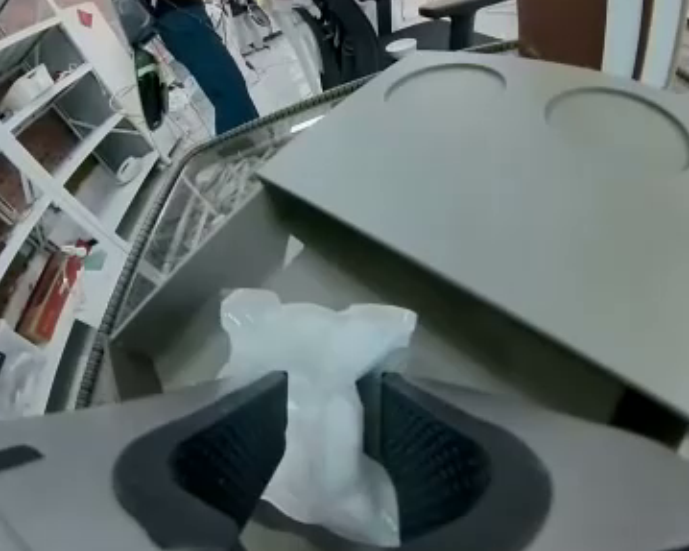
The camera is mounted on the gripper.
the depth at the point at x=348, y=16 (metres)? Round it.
0.50 m
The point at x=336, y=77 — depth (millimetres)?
706 mm
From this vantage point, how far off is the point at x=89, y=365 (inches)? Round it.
8 in
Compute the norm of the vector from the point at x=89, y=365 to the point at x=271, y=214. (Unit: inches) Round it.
8 in
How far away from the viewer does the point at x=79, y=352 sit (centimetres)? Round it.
128 cm
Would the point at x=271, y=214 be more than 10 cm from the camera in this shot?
yes
